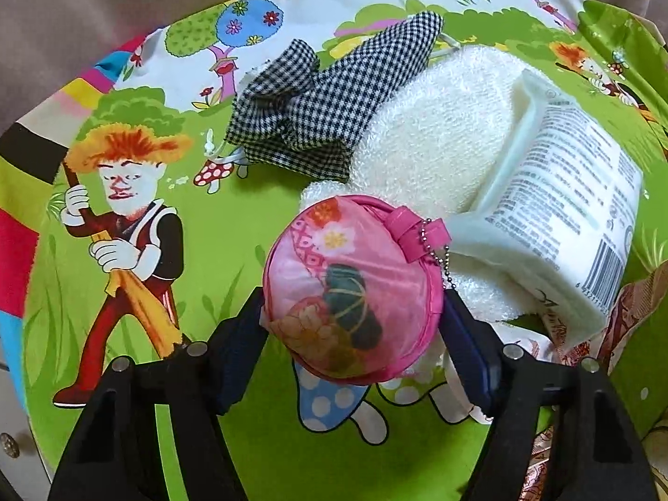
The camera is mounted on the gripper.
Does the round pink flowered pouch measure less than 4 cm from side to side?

no

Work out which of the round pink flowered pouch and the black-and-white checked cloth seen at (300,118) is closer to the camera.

the round pink flowered pouch

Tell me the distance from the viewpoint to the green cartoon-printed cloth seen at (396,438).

about 11.2 cm

